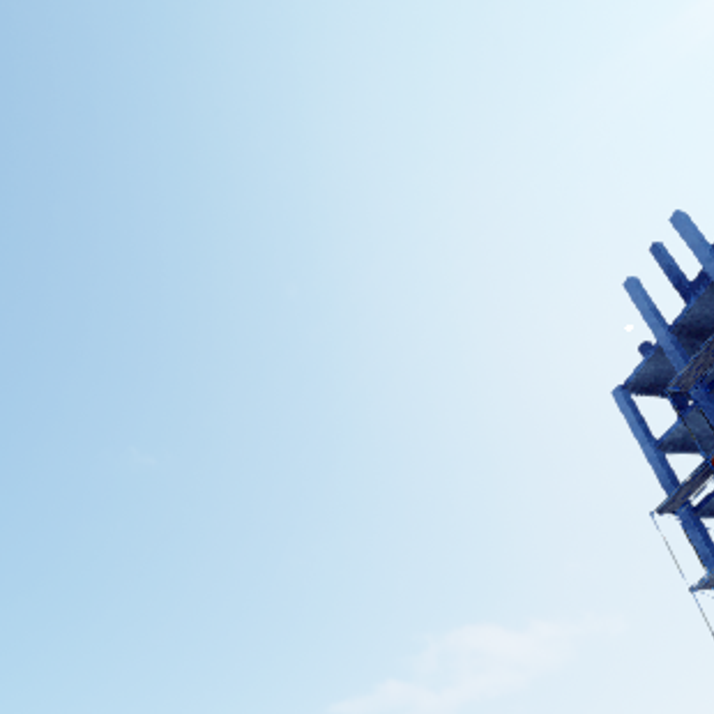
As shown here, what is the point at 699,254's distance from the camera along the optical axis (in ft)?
113

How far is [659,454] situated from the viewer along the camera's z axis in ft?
115

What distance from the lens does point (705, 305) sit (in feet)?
114

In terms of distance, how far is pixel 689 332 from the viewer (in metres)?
36.0

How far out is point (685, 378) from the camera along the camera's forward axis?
32.3 m

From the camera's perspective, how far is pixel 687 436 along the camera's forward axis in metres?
35.2

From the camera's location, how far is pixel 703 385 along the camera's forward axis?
3326cm
